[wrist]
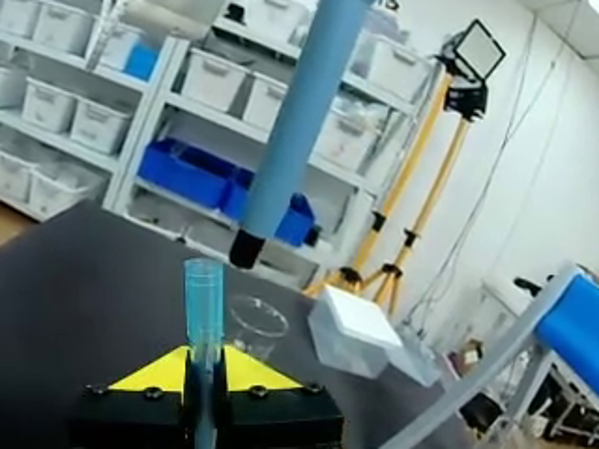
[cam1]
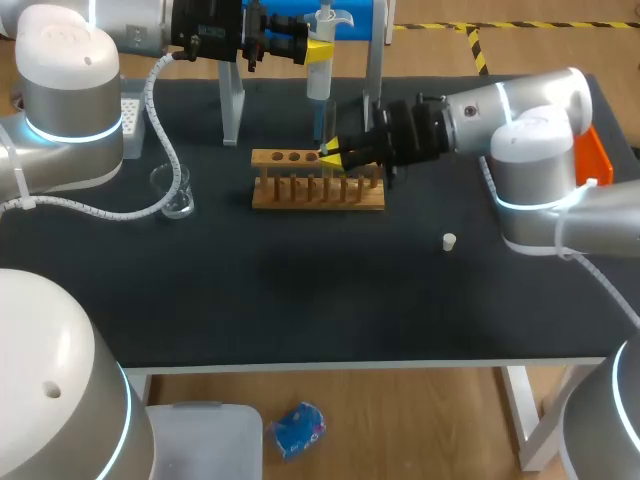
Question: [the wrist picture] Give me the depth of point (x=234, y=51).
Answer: ~204 cm

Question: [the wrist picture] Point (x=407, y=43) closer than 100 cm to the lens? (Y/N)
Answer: N

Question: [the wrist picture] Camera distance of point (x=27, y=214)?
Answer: ~184 cm

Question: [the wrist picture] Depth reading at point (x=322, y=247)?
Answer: ~201 cm

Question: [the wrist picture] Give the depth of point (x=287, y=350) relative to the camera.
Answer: ~51 cm

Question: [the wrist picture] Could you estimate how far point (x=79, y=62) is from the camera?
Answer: ~160 cm

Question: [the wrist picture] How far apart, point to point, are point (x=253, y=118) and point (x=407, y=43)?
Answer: ~119 cm

